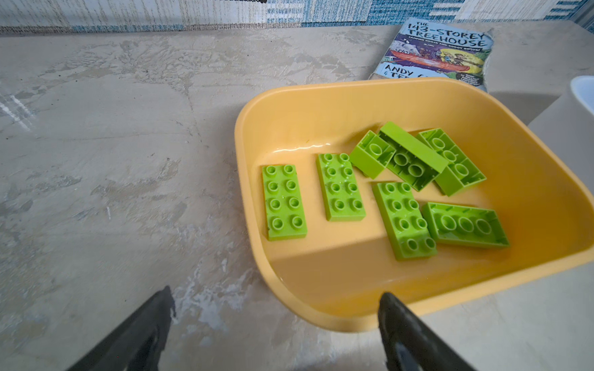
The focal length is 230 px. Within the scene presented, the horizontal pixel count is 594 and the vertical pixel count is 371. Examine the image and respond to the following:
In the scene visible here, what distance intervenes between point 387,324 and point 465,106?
234 millimetres

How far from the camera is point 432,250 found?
0.19 meters

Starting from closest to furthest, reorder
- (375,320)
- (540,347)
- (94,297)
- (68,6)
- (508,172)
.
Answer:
(375,320)
(94,297)
(540,347)
(508,172)
(68,6)

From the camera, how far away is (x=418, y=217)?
199 mm

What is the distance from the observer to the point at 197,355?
140 millimetres

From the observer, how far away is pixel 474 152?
238mm

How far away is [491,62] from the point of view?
38.5 centimetres

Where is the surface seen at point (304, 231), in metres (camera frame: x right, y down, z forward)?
(0.005, 0.034, 0.181)

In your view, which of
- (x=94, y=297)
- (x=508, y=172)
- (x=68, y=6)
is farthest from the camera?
(x=68, y=6)

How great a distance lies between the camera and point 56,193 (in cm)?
17.3

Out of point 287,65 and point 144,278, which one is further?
point 287,65

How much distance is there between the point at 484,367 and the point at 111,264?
270 mm

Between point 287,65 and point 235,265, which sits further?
point 287,65

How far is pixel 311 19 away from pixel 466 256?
406 millimetres

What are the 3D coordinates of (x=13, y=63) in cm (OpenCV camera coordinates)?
(-33.9, -13.6, 23.5)

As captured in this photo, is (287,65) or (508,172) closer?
(508,172)

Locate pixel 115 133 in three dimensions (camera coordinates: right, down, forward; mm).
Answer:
(-183, -49, 210)

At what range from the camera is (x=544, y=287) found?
0.674ft

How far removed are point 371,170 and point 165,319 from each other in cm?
19.1

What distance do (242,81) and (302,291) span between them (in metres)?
0.24

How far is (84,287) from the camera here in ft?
0.48

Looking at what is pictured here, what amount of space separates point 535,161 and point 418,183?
83 millimetres

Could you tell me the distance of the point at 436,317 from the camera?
181 mm
